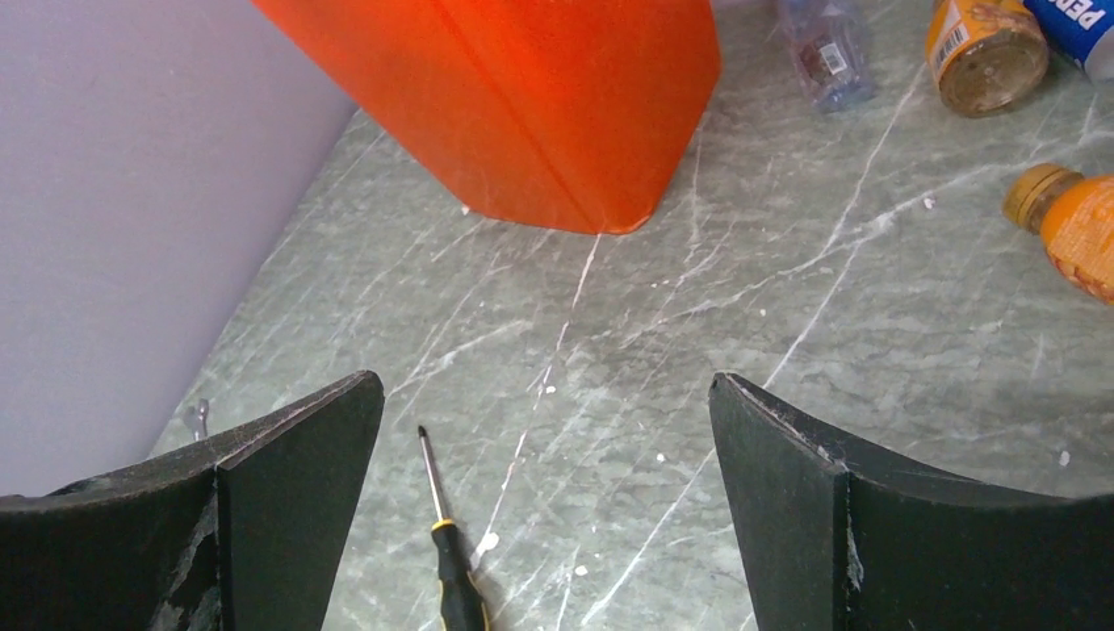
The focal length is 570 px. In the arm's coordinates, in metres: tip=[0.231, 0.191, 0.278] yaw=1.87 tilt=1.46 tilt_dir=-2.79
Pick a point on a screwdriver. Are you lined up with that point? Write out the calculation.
Screwdriver: at (461, 601)
Going straight down, the gripper lands at: (755, 554)
Error right in the picture ≈ -0.197 m
Error up in the picture ≈ -0.020 m
Picture right, in the arm's axes = (cos(yaw), sin(yaw)) = (cos(1.87), sin(1.87)) = (-0.295, 0.956)
Picture up, in the arm's axes = (-sin(yaw), cos(yaw)) = (-0.956, -0.295)
Move = error right · picture right + error up · picture up = -0.197 · (-0.295, 0.956) + (-0.020) · (-0.956, -0.295) = (0.077, -0.182) m
Target = tip + move = (0.231, 0.191) + (0.077, -0.182) = (0.308, 0.009) m
Distance to move = √(0.077² + (-0.182)²) = 0.198 m
Lined up (within 0.02 m)? 0.198 ≥ 0.02, so no
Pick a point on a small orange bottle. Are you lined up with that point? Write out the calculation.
Small orange bottle: at (1058, 204)
Going straight down, the gripper lands at: (755, 554)
Error right in the picture ≈ 0.213 m
Error up in the picture ≈ 0.167 m
Picture right, in the arm's axes = (cos(yaw), sin(yaw)) = (cos(1.87), sin(1.87)) = (-0.295, 0.956)
Picture up, in the arm's axes = (-sin(yaw), cos(yaw)) = (-0.956, -0.295)
Move = error right · picture right + error up · picture up = 0.213 · (-0.295, 0.956) + 0.167 · (-0.956, -0.295) = (-0.222, 0.154) m
Target = tip + move = (0.231, 0.191) + (-0.222, 0.154) = (0.009, 0.345) m
Distance to move = √((-0.222)² + 0.154²) = 0.270 m
Lined up (within 0.02 m)? 0.270 ≥ 0.02, so no
